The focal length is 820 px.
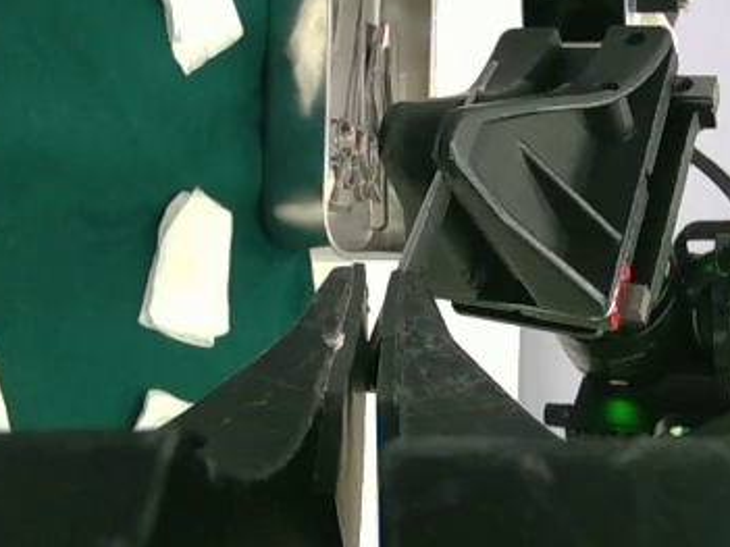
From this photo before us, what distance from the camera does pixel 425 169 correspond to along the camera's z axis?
212 millimetres

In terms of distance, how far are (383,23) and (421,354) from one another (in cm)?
52.2

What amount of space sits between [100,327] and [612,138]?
0.796 feet

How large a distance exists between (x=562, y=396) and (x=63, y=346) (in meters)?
0.306

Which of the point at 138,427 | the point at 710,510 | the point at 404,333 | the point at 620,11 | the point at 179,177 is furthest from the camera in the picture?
the point at 179,177

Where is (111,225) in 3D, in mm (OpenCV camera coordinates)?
(-114, -22, 374)

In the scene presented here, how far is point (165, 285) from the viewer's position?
39.9 centimetres

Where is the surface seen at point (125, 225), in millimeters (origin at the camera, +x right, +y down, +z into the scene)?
(-110, -23, 381)

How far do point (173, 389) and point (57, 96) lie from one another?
0.940 feet

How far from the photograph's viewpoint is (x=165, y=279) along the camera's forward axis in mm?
399

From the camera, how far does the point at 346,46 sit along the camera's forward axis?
1.792ft

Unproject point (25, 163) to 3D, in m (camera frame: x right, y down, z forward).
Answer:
(-0.137, -0.045, 0.332)

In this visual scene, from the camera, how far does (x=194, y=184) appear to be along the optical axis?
1.378ft

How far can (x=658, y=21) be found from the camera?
29.9 centimetres

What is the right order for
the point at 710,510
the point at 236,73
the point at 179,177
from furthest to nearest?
the point at 236,73
the point at 179,177
the point at 710,510

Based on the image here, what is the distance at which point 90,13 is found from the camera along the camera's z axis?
13.97 inches

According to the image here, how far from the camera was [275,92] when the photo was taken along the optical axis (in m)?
0.463

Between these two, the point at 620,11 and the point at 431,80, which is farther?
the point at 431,80

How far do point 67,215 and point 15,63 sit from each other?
0.066 metres

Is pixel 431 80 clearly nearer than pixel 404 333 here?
No

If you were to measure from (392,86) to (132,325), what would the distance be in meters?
0.289

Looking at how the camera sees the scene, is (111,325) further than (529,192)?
Yes

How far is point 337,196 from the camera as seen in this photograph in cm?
53.9
